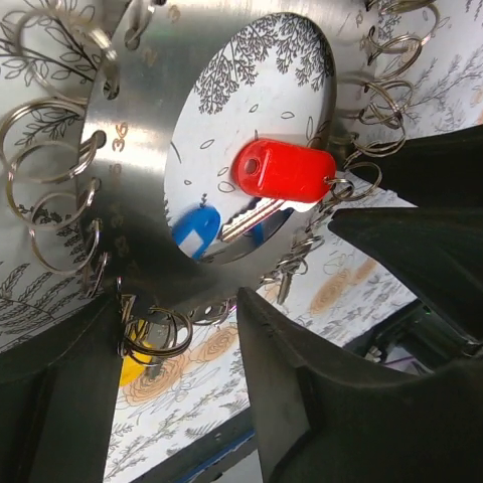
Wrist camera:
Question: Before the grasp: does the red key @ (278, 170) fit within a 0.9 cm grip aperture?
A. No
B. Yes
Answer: A

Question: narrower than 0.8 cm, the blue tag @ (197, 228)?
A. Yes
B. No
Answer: B

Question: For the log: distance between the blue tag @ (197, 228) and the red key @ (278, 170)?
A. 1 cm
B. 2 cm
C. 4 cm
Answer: C

